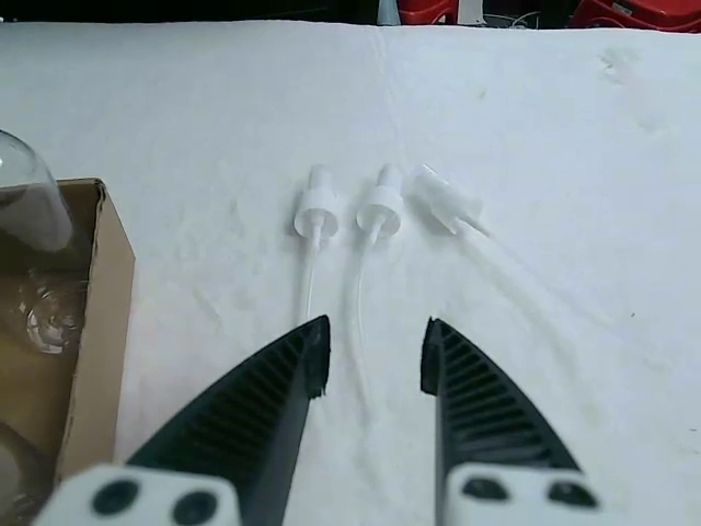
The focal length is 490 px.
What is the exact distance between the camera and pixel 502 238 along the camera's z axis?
0.287 m

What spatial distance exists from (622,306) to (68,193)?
27.2 cm

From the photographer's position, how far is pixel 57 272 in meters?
0.194

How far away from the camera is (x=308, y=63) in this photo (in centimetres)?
39.2

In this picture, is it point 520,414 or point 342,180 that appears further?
point 342,180

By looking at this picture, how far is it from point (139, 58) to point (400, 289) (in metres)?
0.278

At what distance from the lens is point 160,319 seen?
23.6 cm

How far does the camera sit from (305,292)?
0.829 feet

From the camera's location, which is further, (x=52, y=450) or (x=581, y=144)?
(x=581, y=144)

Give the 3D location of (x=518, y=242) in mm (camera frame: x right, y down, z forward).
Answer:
(92, -12, 286)

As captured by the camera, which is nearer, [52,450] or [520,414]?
[520,414]

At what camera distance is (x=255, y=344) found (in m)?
0.232

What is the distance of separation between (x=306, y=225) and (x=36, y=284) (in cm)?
12.7

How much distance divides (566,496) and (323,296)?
184 mm

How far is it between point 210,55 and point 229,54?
1.4cm

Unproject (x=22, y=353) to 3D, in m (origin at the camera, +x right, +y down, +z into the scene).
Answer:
(-0.149, 0.040, 0.219)

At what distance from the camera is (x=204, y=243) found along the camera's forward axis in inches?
10.51

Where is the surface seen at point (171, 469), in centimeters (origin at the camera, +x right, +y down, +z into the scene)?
(-3.1, 3.5, 8.3)

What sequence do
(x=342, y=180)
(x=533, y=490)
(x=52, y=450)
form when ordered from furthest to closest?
(x=342, y=180)
(x=52, y=450)
(x=533, y=490)

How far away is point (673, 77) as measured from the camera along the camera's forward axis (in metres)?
0.427

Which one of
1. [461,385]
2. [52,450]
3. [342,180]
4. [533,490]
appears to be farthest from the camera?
[342,180]

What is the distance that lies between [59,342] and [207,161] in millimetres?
138

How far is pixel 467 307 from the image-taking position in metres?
0.254
